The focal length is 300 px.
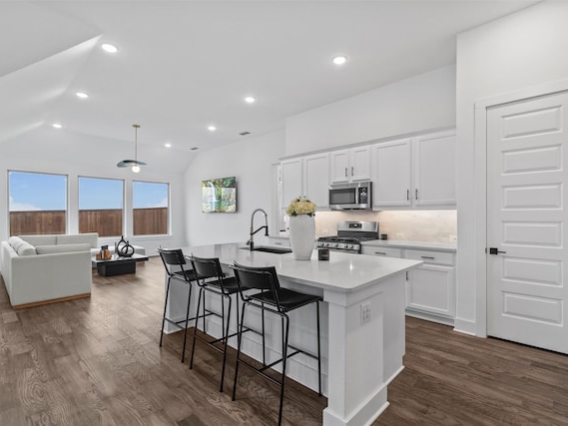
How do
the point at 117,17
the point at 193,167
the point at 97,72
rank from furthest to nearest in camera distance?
the point at 193,167
the point at 97,72
the point at 117,17

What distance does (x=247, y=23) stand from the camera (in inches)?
117

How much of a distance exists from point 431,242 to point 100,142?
26.1 ft

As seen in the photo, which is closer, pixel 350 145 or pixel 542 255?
pixel 542 255

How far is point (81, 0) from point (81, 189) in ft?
22.3

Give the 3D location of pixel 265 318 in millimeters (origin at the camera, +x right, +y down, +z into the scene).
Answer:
(-159, 904, 2587)

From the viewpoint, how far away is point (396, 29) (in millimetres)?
3064

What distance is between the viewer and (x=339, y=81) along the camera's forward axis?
14.0 feet

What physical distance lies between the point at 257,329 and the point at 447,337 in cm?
199

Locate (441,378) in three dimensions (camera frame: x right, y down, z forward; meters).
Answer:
(1.24, 1.30, 2.34)

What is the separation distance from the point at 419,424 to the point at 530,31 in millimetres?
3486

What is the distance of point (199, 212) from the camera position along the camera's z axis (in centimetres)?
927

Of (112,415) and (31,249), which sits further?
(31,249)

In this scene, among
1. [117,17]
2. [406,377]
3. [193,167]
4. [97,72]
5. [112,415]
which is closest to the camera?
[112,415]

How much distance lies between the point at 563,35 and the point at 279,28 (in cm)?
258

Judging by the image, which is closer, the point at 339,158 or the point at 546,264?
the point at 546,264

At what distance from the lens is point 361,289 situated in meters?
1.80

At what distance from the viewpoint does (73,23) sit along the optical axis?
2.90 m

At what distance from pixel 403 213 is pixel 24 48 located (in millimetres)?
4720

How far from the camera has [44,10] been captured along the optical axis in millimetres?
2679

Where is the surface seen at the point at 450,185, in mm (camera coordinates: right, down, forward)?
(1999, -336, 3560)

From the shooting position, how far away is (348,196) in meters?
4.51

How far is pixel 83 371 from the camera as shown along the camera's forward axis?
257cm
